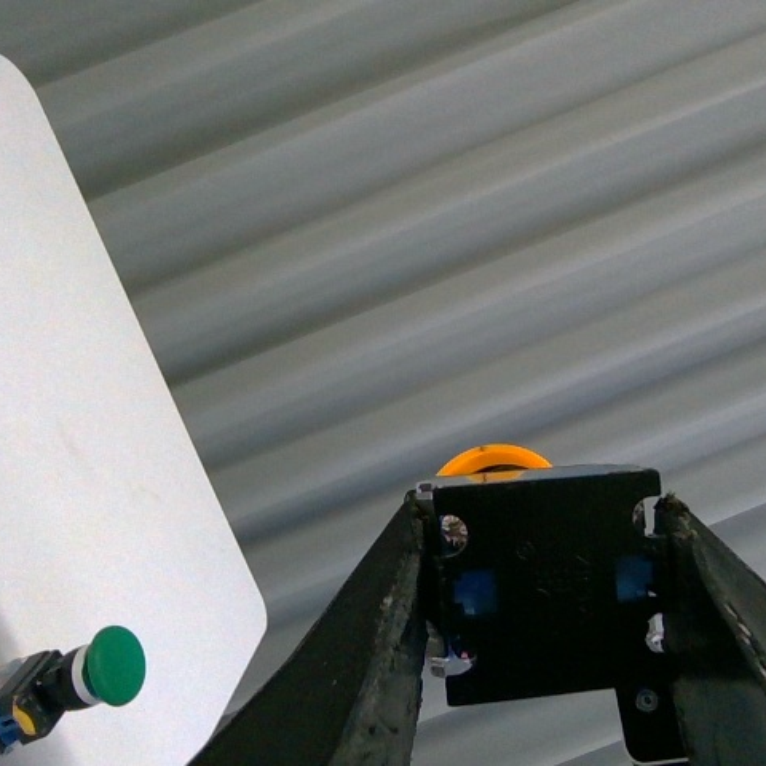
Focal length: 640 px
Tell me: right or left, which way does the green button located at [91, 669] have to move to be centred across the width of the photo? right
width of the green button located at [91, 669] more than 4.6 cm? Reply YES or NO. NO
